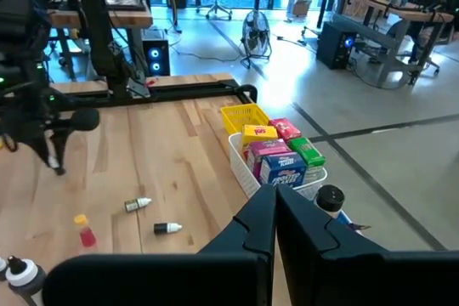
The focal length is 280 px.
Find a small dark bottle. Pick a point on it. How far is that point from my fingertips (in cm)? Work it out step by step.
Where the fingertips would meet: pixel (281, 198), depth ≈ 10.9 cm
Small dark bottle: pixel (330, 196), depth ≈ 46.2 cm
Ahead = object depth - fingertip depth = 46.2 - 10.9 = 35.3 cm
Right of the fingertips ≈ 11.6 cm
Down from the fingertips ≈ 5.8 cm
Distance = √(ahead² + right² + down²) = √(35.3² + 11.6² + 5.8²) = 37.6 cm
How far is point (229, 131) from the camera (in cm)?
73.7
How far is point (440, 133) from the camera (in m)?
2.589
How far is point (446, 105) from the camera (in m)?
3.057
